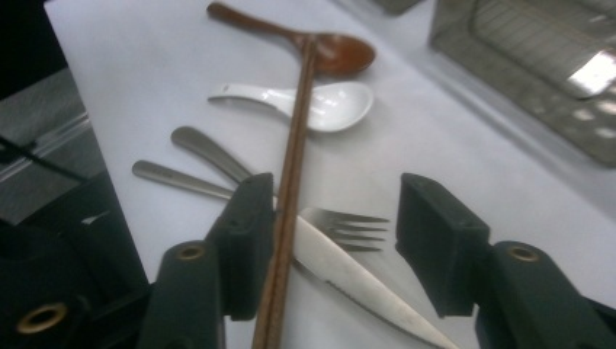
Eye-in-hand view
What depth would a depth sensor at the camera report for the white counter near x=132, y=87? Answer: approx. 27.7 cm
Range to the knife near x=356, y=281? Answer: approx. 16.9 cm
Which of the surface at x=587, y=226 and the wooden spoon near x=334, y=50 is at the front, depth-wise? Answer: the surface at x=587, y=226
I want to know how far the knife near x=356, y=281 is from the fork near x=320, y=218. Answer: approx. 4.4 cm
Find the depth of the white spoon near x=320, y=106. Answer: approx. 22.2 cm
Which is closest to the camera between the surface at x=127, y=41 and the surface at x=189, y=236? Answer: the surface at x=189, y=236
